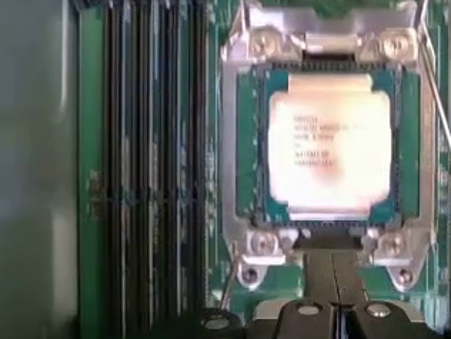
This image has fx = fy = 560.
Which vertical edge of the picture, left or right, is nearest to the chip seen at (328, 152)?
Right
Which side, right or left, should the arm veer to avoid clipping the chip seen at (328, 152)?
Left
